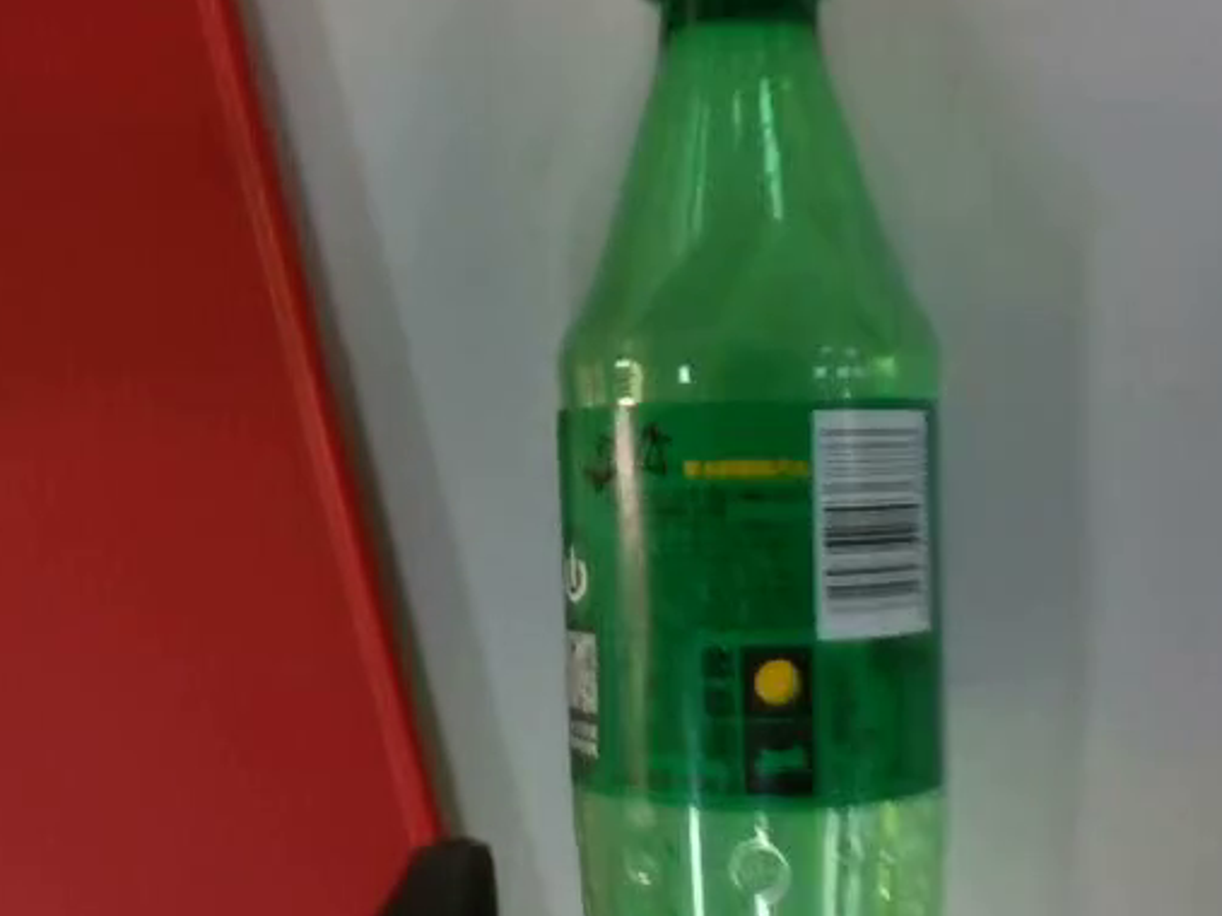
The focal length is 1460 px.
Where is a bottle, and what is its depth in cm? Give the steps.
Location: (750, 348)
Opposite edges: (565, 503), (934, 496)
Apparent span = sqrt((934 - 565)**2 + (503 - 496)**2) = 369 px
Actual span ~ 5.8 cm
Distance = focal length * actual span / apparent span = 1460 * 5.8 / 369 = 22.9 cm
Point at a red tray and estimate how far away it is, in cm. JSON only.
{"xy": [109, 789], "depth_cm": 29.4}
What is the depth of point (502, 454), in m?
0.28
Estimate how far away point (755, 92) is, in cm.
23.3
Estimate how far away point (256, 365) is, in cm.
28.6
